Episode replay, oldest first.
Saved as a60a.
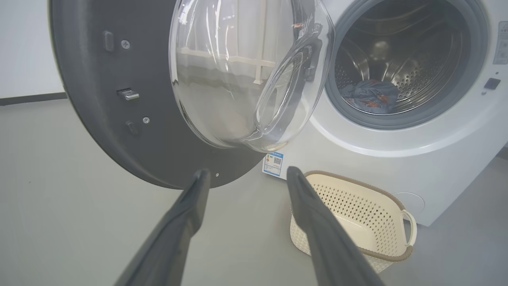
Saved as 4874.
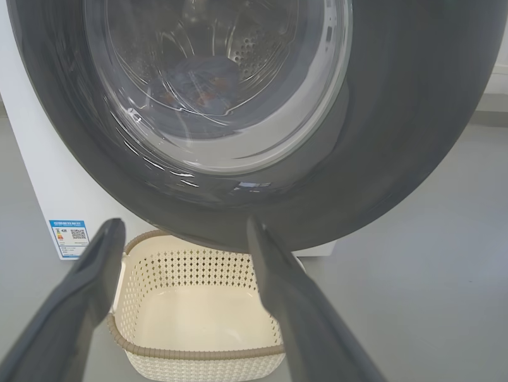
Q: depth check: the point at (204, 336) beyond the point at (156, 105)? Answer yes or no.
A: Yes
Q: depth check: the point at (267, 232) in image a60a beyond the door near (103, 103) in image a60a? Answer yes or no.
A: Yes
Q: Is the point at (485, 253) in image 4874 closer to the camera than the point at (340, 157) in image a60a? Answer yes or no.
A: No
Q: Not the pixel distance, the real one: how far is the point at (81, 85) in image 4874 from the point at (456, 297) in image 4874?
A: Approx. 30.4 inches
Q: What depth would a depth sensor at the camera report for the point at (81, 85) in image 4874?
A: Approx. 14.3 inches
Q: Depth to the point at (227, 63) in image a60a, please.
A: Approx. 8.9 inches
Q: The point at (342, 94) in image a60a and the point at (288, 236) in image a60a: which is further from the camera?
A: The point at (342, 94) in image a60a
